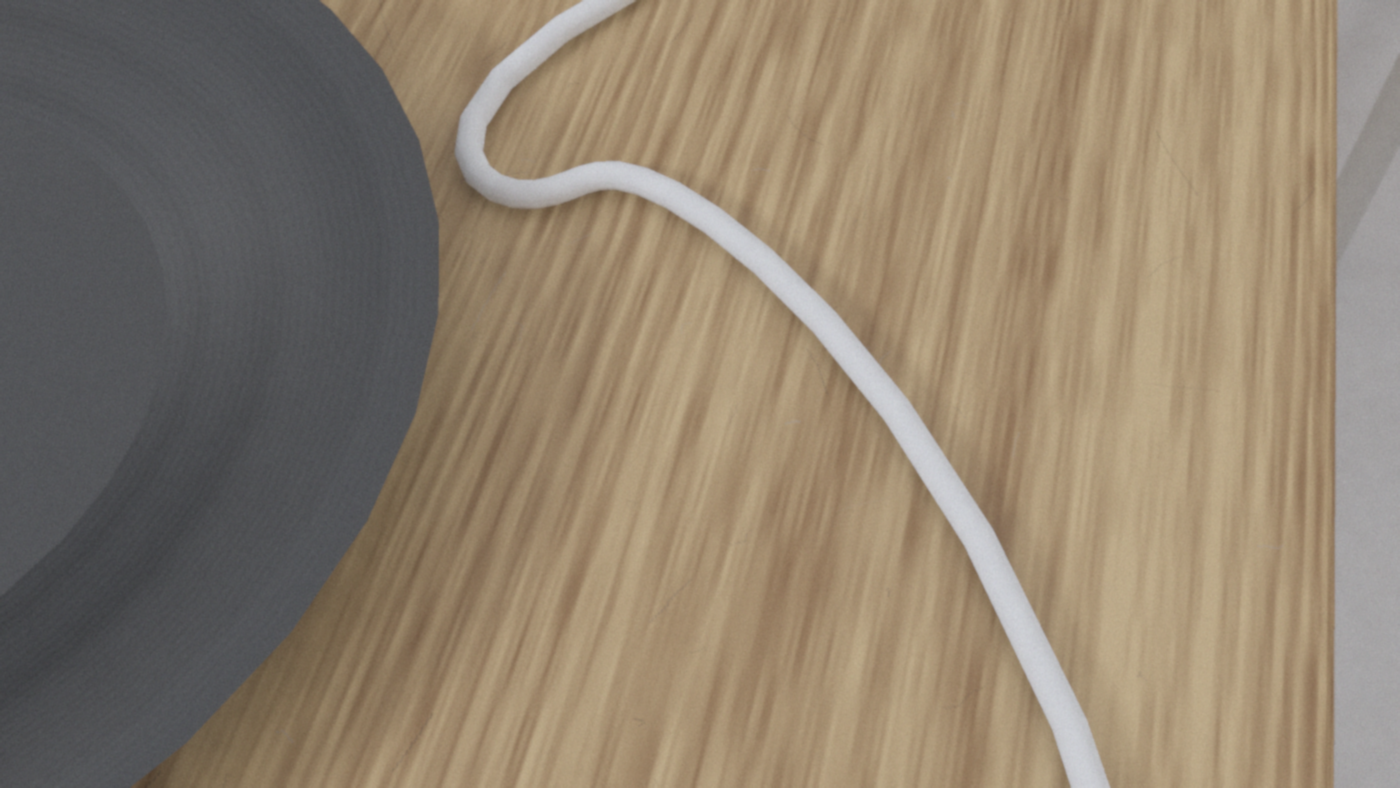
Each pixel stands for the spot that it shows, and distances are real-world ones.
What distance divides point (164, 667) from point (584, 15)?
0.176m

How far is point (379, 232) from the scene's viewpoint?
292 mm

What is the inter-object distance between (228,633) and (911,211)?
16.0cm

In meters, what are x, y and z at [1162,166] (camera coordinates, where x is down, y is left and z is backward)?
(-0.048, -0.098, -0.331)

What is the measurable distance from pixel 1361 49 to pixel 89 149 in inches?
49.45

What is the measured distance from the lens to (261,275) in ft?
0.971

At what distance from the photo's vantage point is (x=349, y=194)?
0.299 m

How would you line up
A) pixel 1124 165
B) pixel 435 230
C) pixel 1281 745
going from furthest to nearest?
pixel 1124 165, pixel 435 230, pixel 1281 745

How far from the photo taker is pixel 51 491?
274mm

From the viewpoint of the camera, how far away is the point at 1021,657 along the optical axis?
258 millimetres

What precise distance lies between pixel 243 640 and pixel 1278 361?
196mm

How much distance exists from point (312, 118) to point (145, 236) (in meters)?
0.040

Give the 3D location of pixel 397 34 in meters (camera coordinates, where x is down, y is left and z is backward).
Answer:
(-0.081, 0.068, -0.352)

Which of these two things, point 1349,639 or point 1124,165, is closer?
point 1124,165

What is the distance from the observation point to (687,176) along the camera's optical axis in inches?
12.87

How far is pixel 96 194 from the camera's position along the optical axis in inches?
12.44

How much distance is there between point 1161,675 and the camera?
0.261 metres

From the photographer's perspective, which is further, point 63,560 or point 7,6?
point 7,6

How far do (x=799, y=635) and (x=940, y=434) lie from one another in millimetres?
50

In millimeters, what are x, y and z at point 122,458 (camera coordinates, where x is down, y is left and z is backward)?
(11, 103, -278)

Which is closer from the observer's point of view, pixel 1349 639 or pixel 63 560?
pixel 63 560

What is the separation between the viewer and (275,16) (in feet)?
1.069

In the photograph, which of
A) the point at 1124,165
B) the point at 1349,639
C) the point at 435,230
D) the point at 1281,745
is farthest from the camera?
the point at 1349,639
